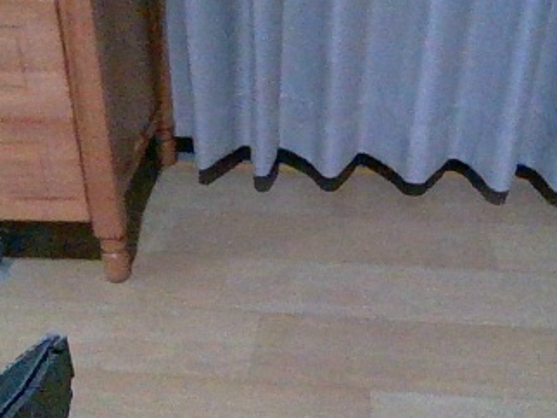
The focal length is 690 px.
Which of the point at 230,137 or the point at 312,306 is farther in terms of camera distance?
the point at 230,137

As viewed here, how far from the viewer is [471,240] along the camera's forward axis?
108.5 cm

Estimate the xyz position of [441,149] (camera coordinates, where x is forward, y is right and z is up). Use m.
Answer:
(1.171, 0.279, 0.102)

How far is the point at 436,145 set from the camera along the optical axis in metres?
1.157

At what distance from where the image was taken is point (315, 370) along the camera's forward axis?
33.65 inches

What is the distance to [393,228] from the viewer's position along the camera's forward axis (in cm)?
111.3

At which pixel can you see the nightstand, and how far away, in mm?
[111,45], 857 mm

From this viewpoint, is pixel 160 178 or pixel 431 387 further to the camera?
pixel 160 178

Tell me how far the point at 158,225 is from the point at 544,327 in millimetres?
604

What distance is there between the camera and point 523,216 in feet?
3.762

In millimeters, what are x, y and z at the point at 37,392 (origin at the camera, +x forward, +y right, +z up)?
(88, -31, -24)

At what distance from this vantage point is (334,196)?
47.30 inches

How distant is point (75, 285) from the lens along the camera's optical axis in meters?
0.998

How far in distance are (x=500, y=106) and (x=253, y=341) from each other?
559mm

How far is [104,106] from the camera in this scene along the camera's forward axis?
2.709 ft

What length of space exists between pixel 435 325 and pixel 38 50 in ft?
1.989

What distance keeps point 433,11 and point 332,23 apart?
150 mm

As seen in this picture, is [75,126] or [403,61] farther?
[403,61]
